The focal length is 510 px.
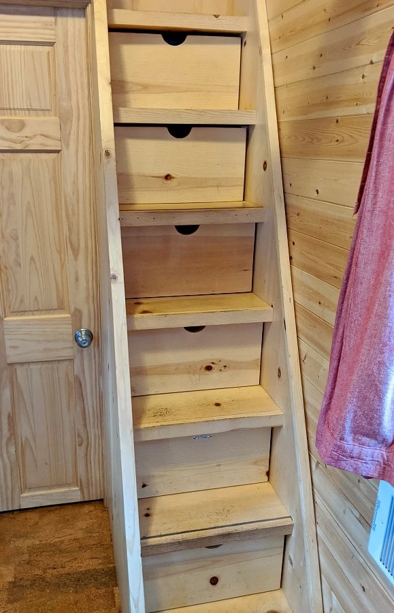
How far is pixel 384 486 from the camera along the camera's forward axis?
3.06 feet

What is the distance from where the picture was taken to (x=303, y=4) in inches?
47.0

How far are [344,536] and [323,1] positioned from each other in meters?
1.18

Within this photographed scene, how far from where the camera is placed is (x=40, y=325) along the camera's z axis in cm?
182

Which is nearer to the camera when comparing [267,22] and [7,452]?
[267,22]

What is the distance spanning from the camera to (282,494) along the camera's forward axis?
1412 mm

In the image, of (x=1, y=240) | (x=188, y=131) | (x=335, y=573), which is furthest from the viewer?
(x=1, y=240)

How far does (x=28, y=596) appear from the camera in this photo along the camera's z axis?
5.37 feet

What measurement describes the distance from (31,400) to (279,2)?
4.98 ft

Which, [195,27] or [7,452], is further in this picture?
[7,452]

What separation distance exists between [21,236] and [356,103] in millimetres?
1174

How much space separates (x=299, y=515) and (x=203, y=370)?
46 cm

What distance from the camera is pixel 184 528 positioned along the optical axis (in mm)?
1296

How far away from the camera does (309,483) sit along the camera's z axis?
1282 mm

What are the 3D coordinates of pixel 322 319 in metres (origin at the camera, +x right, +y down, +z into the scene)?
(0.29, 0.03, 1.19)

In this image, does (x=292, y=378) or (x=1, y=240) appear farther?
(x=1, y=240)

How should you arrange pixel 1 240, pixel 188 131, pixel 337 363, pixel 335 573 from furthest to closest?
pixel 1 240 → pixel 188 131 → pixel 335 573 → pixel 337 363

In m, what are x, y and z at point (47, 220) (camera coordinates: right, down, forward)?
(-0.51, -0.29, 1.74)

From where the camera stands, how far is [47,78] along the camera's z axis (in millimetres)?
1621

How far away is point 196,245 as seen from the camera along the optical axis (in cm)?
146

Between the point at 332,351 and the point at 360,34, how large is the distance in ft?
2.02

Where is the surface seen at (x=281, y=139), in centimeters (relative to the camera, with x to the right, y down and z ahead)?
(22, -44, 136)

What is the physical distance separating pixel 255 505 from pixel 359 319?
2.62 feet
